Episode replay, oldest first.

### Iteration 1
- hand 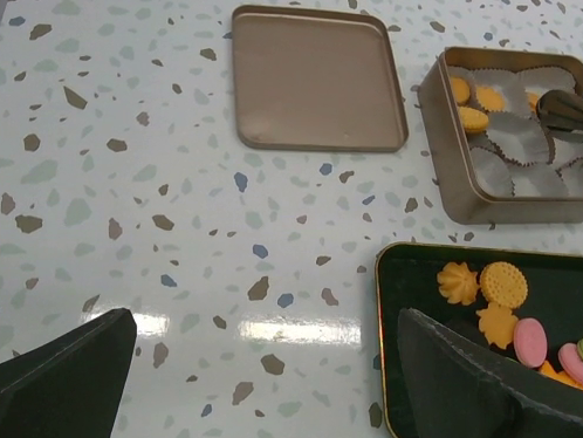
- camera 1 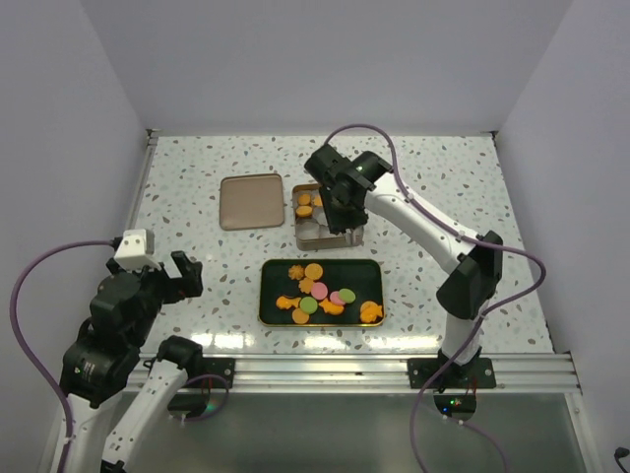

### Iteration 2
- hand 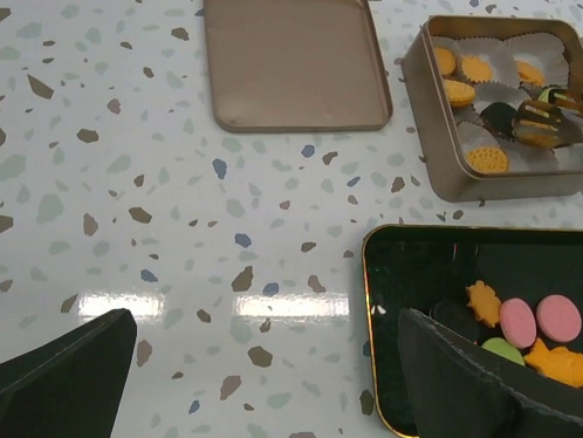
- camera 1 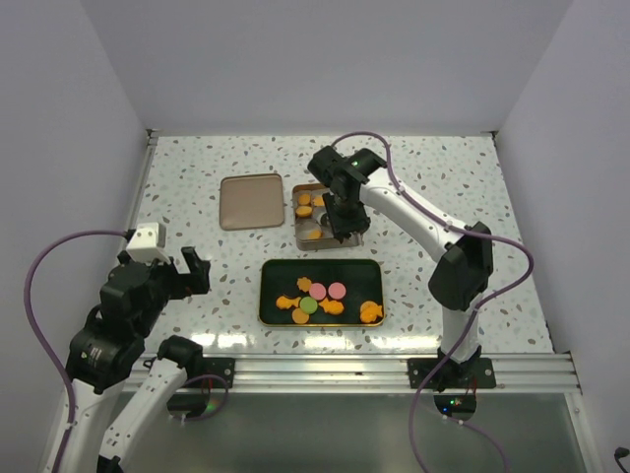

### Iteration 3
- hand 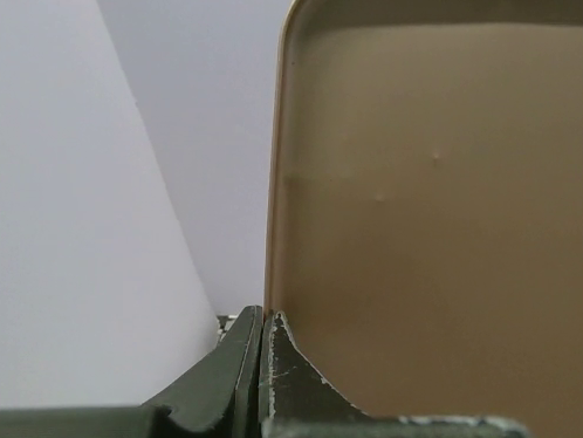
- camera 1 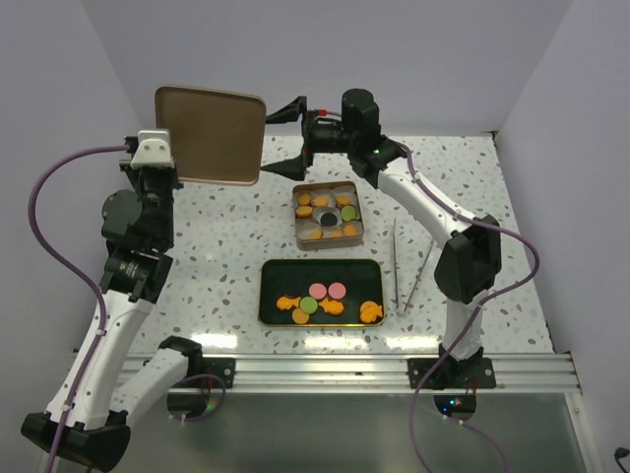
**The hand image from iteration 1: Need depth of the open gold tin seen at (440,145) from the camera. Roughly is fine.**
~19 inches

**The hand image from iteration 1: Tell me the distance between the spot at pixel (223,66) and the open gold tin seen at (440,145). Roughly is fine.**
~10 inches

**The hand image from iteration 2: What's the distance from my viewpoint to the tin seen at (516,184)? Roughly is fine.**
~17 inches

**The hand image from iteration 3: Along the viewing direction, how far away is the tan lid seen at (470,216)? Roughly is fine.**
~5 inches

